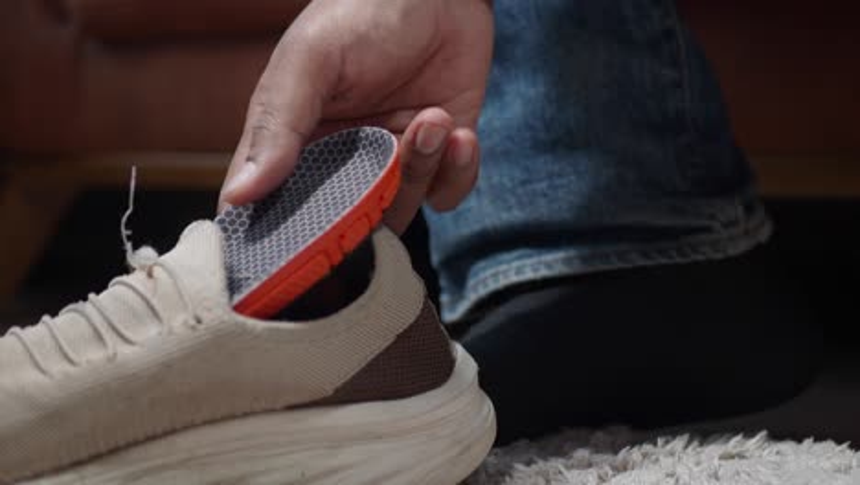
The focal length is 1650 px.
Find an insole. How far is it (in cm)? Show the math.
Location: (309, 219)
Edge pixels: (232, 296), (392, 135)
Size in the image = √((392 - 232)² + (296 - 135)²) = 227 px
Physical size ≈ 12.5 cm
Depth = focal length × physical size / size in the image = 1650 × 12.5 / 227 = 90.9 cm
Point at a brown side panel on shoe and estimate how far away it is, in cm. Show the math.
Location: (403, 364)
Edge pixels: (311, 405), (447, 335)
Size in the image = √((447 - 311)² + (405 - 335)²) = 153 px
Physical size ≈ 8.4 cm
Depth = focal length × physical size / size in the image = 1650 × 8.4 / 153 = 90.6 cm
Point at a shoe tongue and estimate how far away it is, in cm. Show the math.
Location: (201, 261)
Edge pixels: (193, 223), (208, 298)
Size in the image = √((208 - 193)² + (298 - 223)²) = 76 px
Physical size ≈ 4.1 cm
Depth = focal length × physical size / size in the image = 1650 × 4.1 / 76 = 89.0 cm
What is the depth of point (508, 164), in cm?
117.6
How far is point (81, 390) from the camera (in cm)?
85.2
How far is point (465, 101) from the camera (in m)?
1.11
